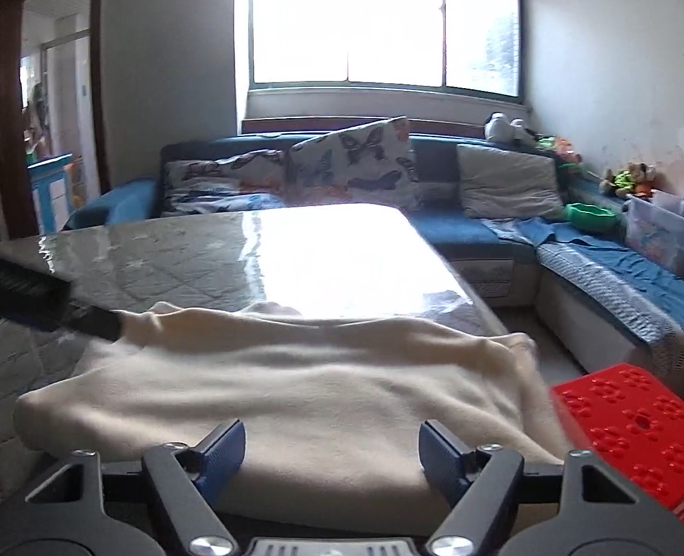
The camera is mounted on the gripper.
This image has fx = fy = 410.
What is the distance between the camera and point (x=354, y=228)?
Seen from the camera, point (x=354, y=228) lies at a depth of 54.3 centimeters.

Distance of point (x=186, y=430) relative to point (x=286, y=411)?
The real-world distance between point (x=286, y=411) and point (x=186, y=430) is approximately 4.2 centimeters.

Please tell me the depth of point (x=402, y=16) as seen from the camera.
Seen from the camera, point (x=402, y=16) lies at a depth of 247.9 centimeters.

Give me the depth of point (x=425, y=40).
Point (x=425, y=40) lies at roughly 255.9 centimeters from the camera.

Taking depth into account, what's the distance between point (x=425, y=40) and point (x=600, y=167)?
Measured in 3D, the distance from point (x=425, y=40) to point (x=600, y=167) is 148.4 centimeters.

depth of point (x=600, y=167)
Point (x=600, y=167) has a depth from the camera of 201.3 centimeters.

